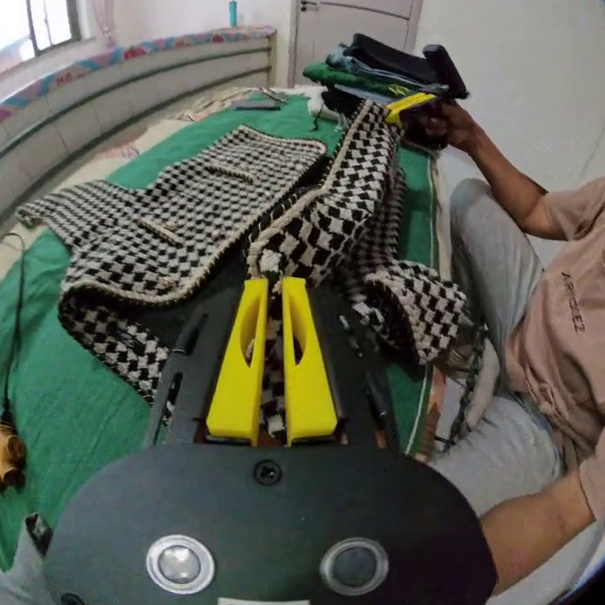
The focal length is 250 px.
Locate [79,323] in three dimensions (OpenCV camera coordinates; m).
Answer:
(-0.266, 0.031, 0.217)

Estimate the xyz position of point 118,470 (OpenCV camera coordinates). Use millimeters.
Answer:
(-43, 42, 41)

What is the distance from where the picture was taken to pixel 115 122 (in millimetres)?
779

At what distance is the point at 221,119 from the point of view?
0.618 meters

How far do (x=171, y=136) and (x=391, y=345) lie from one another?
76.6 cm

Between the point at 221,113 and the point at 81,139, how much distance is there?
2.429 feet

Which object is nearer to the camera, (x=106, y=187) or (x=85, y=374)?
(x=85, y=374)

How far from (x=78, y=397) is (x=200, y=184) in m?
0.424

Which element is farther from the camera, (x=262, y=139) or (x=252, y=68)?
(x=252, y=68)

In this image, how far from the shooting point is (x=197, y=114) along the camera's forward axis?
674 mm

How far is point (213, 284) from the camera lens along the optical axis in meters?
0.322

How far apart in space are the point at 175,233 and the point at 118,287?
141 mm

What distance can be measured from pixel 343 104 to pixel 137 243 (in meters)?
0.760

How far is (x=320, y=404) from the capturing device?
0.237 ft

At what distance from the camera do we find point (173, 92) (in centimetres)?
100.6

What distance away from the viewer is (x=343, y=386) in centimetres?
7.8

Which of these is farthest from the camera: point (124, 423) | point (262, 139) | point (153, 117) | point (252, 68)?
point (252, 68)

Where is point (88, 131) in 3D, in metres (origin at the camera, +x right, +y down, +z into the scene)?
(-0.973, -0.785, 0.668)

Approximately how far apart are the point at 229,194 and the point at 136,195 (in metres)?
0.188

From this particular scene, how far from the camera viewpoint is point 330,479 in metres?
0.049

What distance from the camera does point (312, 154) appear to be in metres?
0.504

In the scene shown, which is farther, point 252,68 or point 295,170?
point 252,68

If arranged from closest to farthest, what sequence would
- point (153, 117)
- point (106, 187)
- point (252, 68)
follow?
1. point (106, 187)
2. point (153, 117)
3. point (252, 68)
